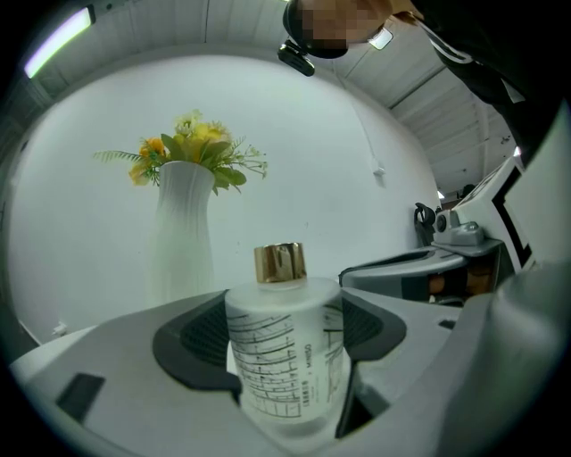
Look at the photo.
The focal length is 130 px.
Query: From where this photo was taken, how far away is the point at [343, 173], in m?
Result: Approximately 0.575 metres.
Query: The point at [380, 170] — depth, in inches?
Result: I'd say 25.8 inches.
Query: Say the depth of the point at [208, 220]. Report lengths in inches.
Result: Roughly 15.0 inches from the viewpoint.
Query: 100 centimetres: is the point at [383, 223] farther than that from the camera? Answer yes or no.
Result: No.
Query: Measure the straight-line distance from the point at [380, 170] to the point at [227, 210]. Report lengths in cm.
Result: Approximately 82.5 centimetres.
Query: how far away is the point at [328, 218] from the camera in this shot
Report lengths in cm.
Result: Roughly 52.3 centimetres.
